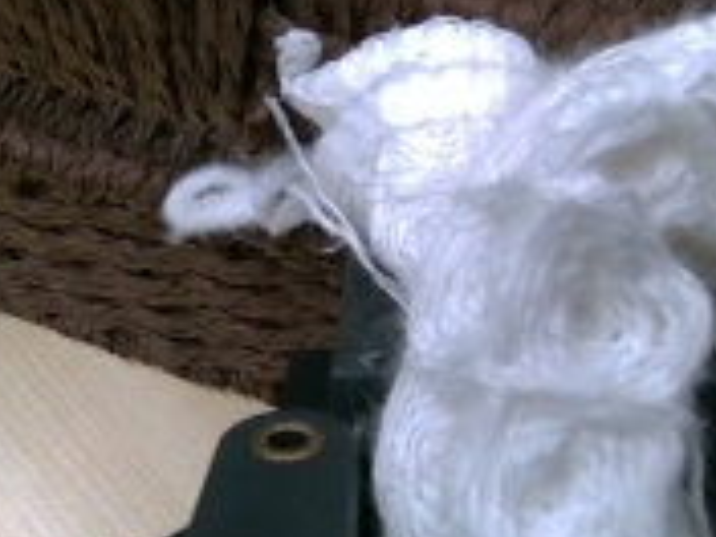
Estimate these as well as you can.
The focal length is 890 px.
Tell me the distance between the surface at (494,156) and the white knitted cloth at (604,282). I need it in centimeters. Use a full sentence. -> The Euclidean distance from the surface at (494,156) to the white knitted cloth at (604,282) measures 1.3 centimeters.
How far from the camera would you say the surface at (103,518) is? I need it in centimeters. Use a full sentence. -> From where the picture was taken, the surface at (103,518) is about 18.4 centimeters away.
What's the camera's distance to the white knitted cloth at (604,282)? I need it in centimeters. Use a full sentence. -> The camera is separated from the white knitted cloth at (604,282) by 6.8 centimeters.
Of the surface at (91,482) and the surface at (494,156), which lies nearer to the camera? Use a full sentence. -> From the camera's viewpoint, the closer of the surface at (91,482) and the surface at (494,156) is the surface at (494,156).
Find the depth of the surface at (286,514). I need it in centimeters. Use a full sentence. -> From where the picture was taken, the surface at (286,514) is about 6.6 centimeters away.
In this picture, how far from the camera is the surface at (612,115)? I need it in centimeters. Use a full sentence. -> The depth of the surface at (612,115) is 6.6 centimeters.
